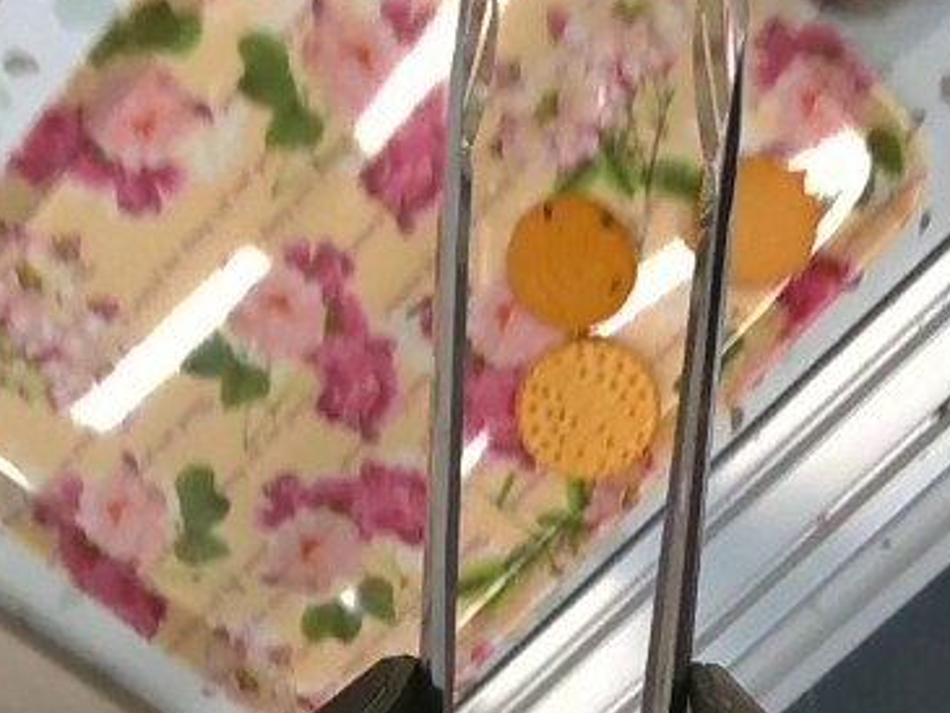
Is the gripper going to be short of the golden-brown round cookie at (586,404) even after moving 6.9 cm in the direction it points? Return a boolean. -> True
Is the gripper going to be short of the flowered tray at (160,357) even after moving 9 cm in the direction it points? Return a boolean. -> True
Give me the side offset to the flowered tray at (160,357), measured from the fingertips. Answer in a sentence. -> In the left-right direction, the flowered tray at (160,357) is displaced from the claw by 137 mm left.
